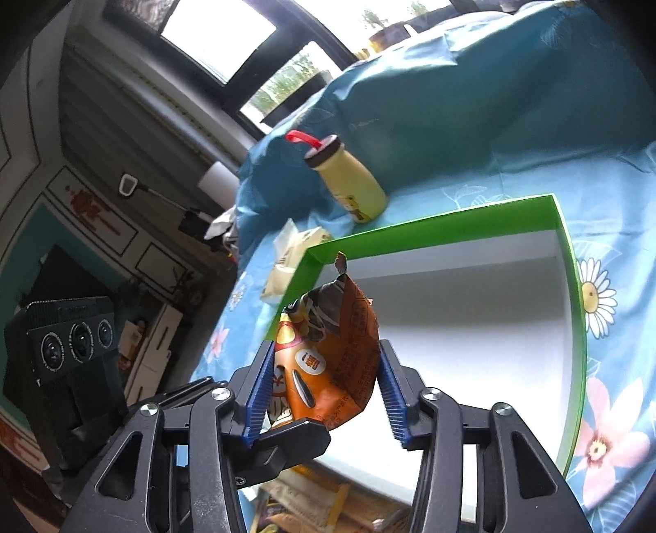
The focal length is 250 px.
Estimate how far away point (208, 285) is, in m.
2.298
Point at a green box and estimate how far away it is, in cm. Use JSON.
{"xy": [474, 293], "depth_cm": 19.9}
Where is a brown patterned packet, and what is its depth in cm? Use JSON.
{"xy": [326, 339], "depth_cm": 10.6}
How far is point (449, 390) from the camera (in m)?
0.168
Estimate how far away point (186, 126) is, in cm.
97.1
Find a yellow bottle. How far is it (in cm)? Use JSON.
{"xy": [347, 178], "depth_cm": 34.1}
